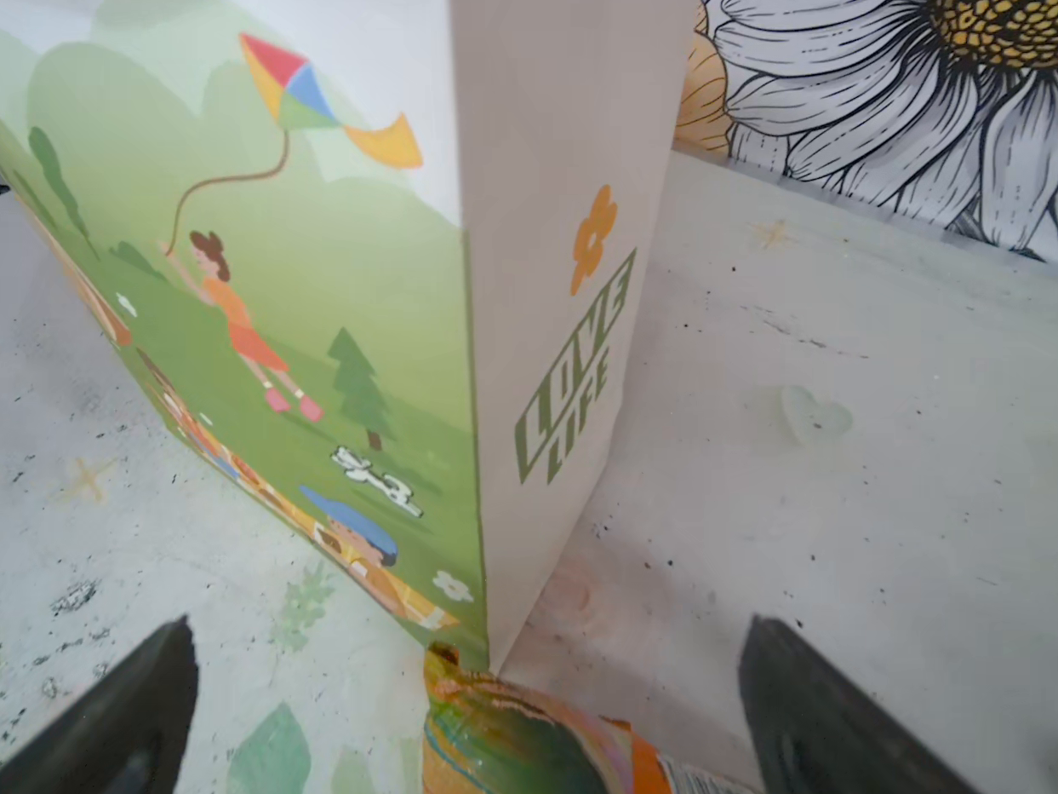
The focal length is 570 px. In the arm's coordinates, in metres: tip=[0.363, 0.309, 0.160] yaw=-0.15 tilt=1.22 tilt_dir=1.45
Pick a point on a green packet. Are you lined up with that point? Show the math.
Green packet: pixel (511, 749)
Where the gripper would land if lowered vertically: (489, 755)
Gap right in the picture ≈ 0.006 m
Gap up in the picture ≈ 0.001 m
Picture right, in the arm's axes = (cos(yaw), sin(yaw)) = (cos(-0.15), sin(-0.15)) = (0.989, -0.149)
Picture up, in the arm's axes = (-sin(yaw), cos(yaw)) = (0.149, 0.989)
Move = gap right × picture right + gap up × picture up = 0.006 × (0.989, -0.149) + 0.001 × (0.149, 0.989) = (0.006, 0.000) m
New position = tip + move = (0.363, 0.309) + (0.006, 0.000) = (0.369, 0.309) m
Length of the move = √(0.006² + 0.000²) = 0.006 m
Lined up (within 0.02 m)? 0.006 < 0.02, so yes
